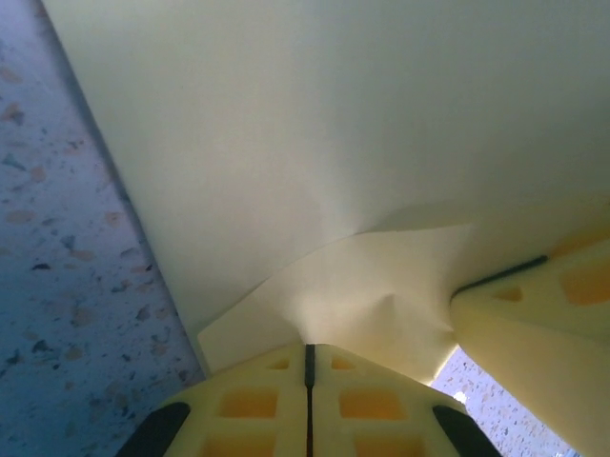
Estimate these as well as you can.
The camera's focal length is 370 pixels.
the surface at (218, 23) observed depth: 6.8 cm
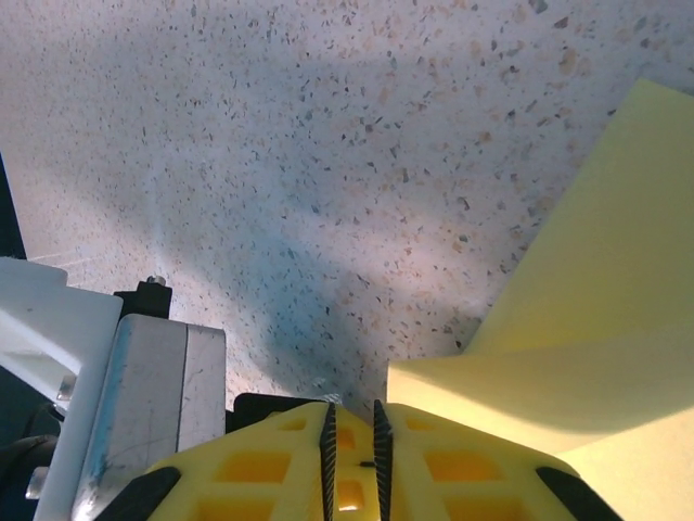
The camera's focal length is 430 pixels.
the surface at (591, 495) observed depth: 5.5 cm
